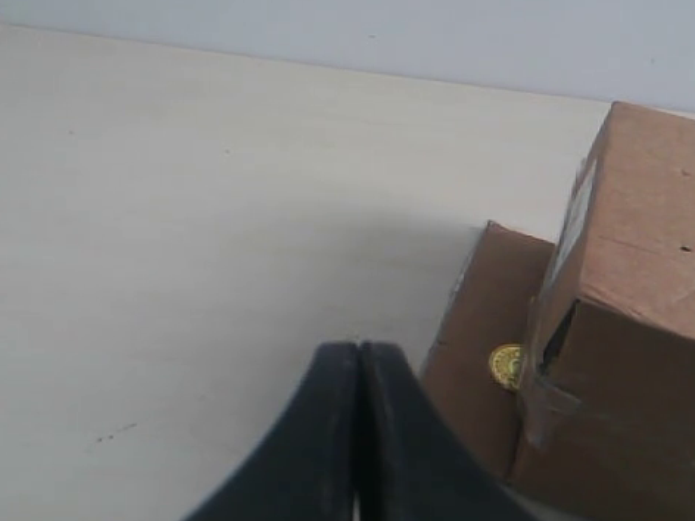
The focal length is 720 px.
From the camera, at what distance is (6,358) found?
0.365 meters

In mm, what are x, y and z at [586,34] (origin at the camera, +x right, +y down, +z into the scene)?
(215, -203, 636)

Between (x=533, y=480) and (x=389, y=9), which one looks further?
(x=389, y=9)

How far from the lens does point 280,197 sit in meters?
0.496

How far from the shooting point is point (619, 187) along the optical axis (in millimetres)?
333

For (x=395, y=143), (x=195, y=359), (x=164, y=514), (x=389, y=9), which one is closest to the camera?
(x=164, y=514)

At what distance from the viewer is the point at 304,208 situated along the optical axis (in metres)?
0.487

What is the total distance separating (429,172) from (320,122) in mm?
107

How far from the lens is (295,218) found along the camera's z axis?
477 mm

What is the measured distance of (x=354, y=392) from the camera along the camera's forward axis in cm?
9.9

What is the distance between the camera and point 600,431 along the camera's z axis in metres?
0.293

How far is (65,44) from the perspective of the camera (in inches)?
25.83

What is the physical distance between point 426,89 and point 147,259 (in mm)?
334

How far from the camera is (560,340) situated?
0.913 ft

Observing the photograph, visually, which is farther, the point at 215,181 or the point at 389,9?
the point at 389,9

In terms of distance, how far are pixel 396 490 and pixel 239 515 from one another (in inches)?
0.64

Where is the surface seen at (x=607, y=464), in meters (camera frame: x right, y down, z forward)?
(0.105, 0.082, 0.302)

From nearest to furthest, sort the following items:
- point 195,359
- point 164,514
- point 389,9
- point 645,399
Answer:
point 645,399 → point 164,514 → point 195,359 → point 389,9

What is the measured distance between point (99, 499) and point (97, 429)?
0.036m

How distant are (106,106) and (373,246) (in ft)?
0.861

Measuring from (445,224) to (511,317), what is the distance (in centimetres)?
9.9

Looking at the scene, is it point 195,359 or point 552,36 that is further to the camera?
point 552,36

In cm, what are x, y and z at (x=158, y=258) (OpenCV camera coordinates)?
(-11.2, -0.2, 43.3)
